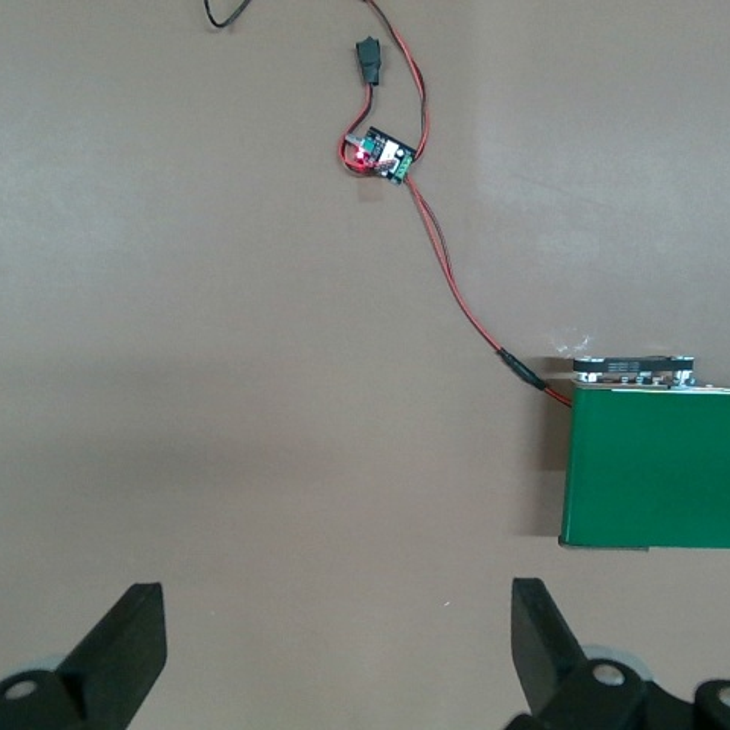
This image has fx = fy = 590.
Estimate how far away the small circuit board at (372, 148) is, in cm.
55.5
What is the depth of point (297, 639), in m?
0.636
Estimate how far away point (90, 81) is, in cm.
54.0
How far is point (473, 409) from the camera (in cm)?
59.5
